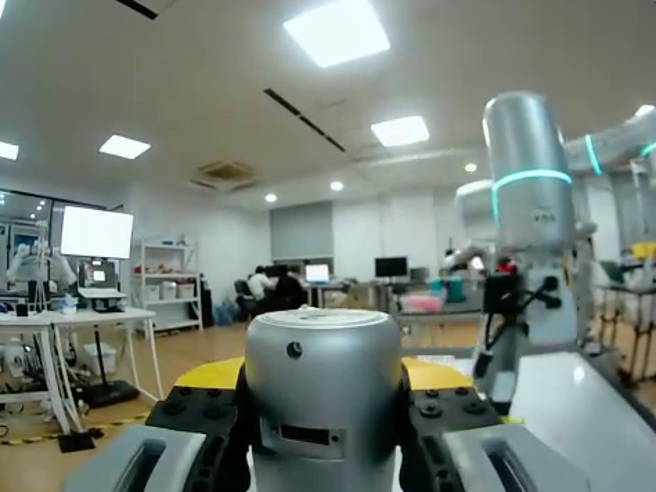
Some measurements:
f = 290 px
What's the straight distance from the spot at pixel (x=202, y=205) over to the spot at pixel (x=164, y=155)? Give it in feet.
6.3 ft
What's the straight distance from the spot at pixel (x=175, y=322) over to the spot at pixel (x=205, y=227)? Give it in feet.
6.4 ft
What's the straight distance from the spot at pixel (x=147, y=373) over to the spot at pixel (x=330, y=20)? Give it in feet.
11.2 ft
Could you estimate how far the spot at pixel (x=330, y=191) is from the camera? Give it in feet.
17.8 ft
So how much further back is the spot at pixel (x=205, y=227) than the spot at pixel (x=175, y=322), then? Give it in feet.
3.3 ft
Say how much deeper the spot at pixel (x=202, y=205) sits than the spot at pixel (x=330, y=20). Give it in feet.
12.6 ft
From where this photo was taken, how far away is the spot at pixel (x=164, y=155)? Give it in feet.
11.4 ft
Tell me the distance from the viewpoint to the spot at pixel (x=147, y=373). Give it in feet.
7.6 ft
